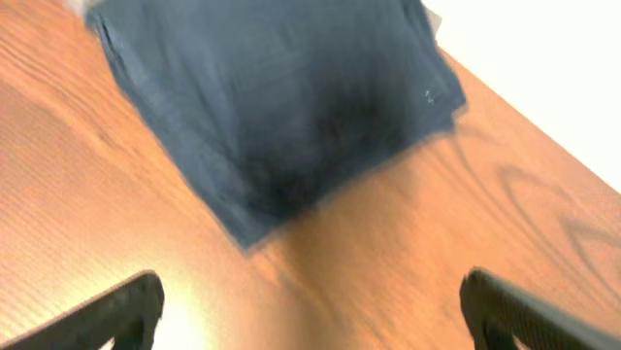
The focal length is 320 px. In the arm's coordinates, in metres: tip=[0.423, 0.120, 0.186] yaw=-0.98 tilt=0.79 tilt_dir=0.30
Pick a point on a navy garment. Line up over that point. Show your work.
Navy garment: at (285, 90)
Spot straight below the gripper: (249, 275)
Error right in the picture ≈ 0.018 m
Error up in the picture ≈ 0.161 m
Picture right, in the arm's axes = (cos(yaw), sin(yaw)) = (cos(-0.98), sin(-0.98)) = (0.557, -0.830)
Picture up, in the arm's axes = (-sin(yaw), cos(yaw)) = (0.830, 0.557)
Move = error right · picture right + error up · picture up = 0.018 · (0.557, -0.830) + 0.161 · (0.830, 0.557) = (0.144, 0.075) m
Target = tip + move = (0.423, 0.120) + (0.144, 0.075) = (0.567, 0.195) m
Length of the move = √(0.144² + 0.075²) = 0.162 m
Lined up already (within 0.02 m)? 0.162 ≥ 0.02, so no
